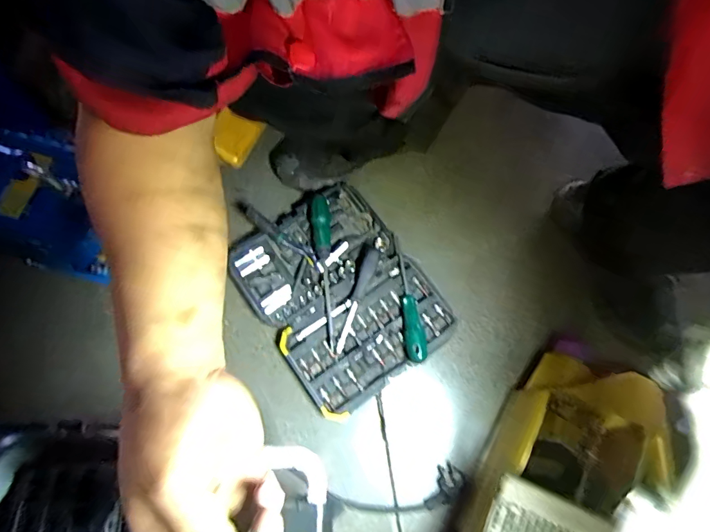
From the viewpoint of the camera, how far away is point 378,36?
0.755ft

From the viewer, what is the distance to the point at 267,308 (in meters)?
0.628

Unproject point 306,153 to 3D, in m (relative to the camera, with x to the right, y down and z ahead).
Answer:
(-0.079, -0.182, 0.680)

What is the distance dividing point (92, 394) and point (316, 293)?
1.286ft

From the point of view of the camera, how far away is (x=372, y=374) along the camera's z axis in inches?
24.05

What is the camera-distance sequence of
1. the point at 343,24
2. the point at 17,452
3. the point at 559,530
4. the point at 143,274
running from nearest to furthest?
the point at 343,24 < the point at 143,274 < the point at 17,452 < the point at 559,530

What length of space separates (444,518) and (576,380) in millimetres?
259

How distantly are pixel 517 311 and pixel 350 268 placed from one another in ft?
0.881

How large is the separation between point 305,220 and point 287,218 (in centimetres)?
2.9

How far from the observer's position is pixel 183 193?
0.981 feet

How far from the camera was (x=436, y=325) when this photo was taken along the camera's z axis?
632 mm

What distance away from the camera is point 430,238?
0.715 metres

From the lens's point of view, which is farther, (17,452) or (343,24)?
(17,452)

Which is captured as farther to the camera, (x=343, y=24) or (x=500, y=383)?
(x=500, y=383)

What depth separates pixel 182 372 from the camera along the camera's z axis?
0.849ft

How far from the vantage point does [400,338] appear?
24.62 inches

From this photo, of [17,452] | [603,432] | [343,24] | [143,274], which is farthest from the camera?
[603,432]

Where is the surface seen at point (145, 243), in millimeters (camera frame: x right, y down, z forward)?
(-143, -16, 286)

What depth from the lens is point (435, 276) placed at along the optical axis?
0.688 m

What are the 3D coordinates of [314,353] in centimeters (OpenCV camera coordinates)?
(-5.9, 12.9, 61.4)

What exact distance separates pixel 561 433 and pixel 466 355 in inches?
6.60

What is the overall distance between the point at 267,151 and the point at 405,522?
2.020 ft

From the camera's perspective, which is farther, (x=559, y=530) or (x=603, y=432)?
(x=603, y=432)
